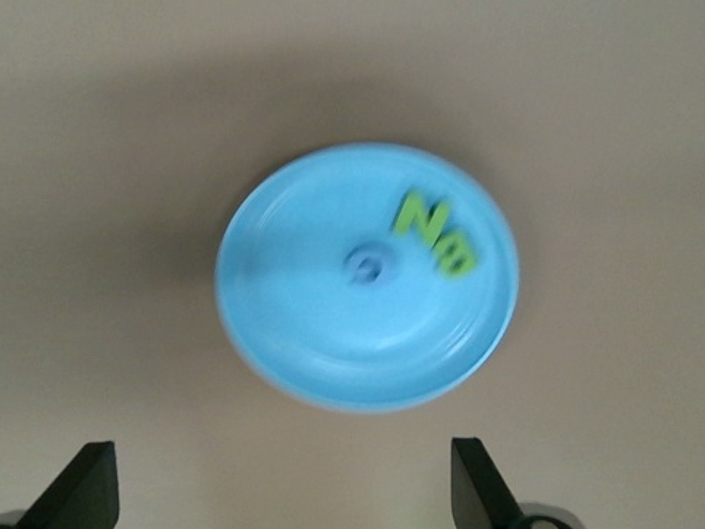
The point at (450, 43) is at a depth of 330 mm.
The point at (680, 97) is at a depth of 340 mm.
The point at (37, 285) is at a depth of 410 mm.
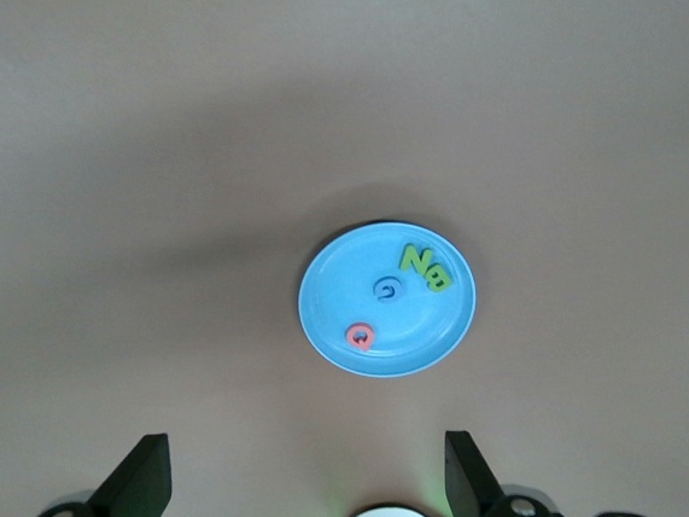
The point at (484, 300) is at a depth of 548 mm.
The point at (407, 221) is at a depth of 507 mm.
The point at (537, 457) is at a depth of 653 mm.
